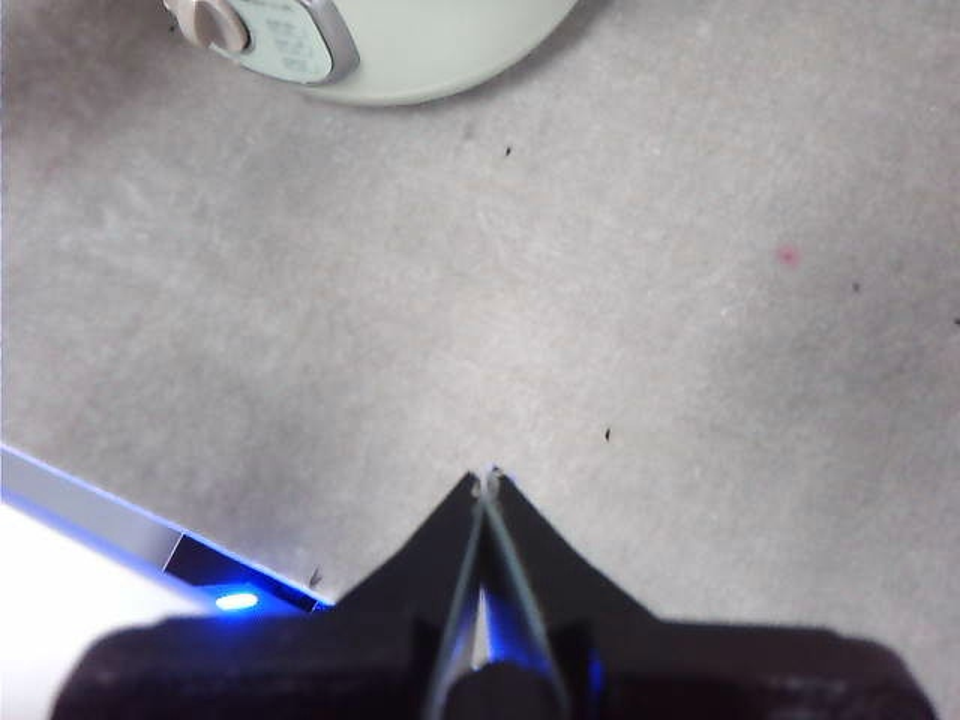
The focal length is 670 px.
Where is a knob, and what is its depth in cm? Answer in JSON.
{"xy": [207, 23], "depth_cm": 30.6}
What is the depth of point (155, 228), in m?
0.381
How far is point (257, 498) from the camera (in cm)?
34.7
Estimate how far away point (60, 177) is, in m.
0.390
